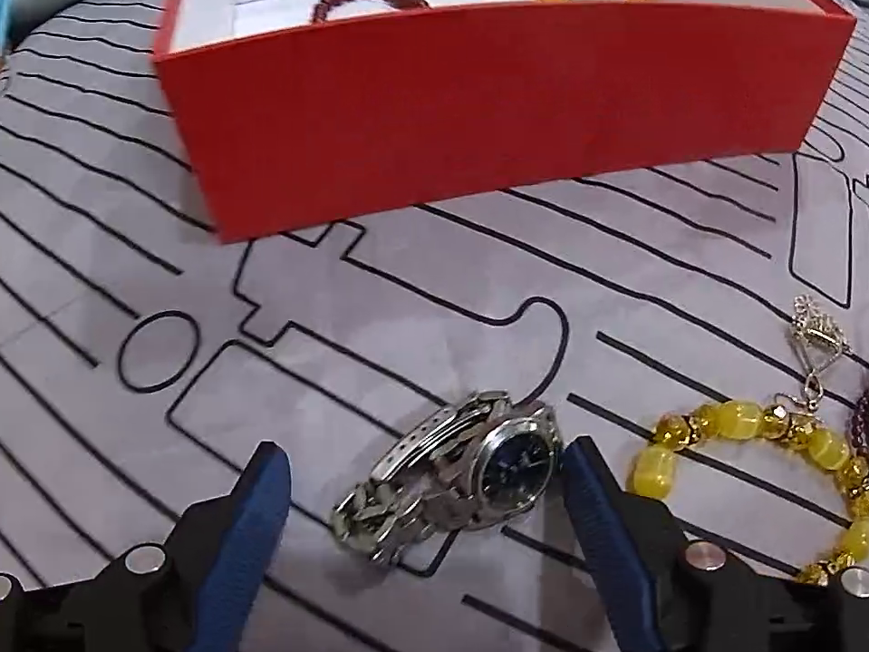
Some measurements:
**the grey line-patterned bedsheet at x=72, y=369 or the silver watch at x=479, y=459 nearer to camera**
The silver watch.

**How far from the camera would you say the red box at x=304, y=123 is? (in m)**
0.134 meters.

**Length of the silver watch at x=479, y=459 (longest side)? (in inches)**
2.1 inches.

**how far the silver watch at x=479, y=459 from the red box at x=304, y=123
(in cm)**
9.1 centimeters.

